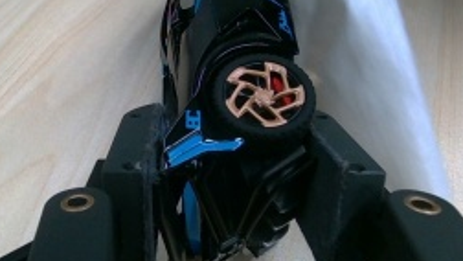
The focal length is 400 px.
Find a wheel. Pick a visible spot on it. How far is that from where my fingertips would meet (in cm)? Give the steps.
Where the fingertips would meet: at (223, 136), depth ≈ 11.4 cm
Wheel: at (263, 96), depth ≈ 7.1 cm
Ahead = object depth - fingertip depth = 7.1 - 11.4 = -4.3 cm
Right of the fingertips ≈ 0.4 cm
Down from the fingertips ≈ -1.0 cm
Straight-line distance = sqrt(ahead^2 + right^2 + down^2) = sqrt((-4.3)^2 + 0.4^2 + (-1.0)^2) = 4.4 cm
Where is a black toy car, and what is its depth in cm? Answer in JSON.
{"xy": [239, 98], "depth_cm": 7.3}
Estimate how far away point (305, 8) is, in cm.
9.2
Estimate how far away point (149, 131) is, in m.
0.087
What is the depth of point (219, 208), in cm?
7.7
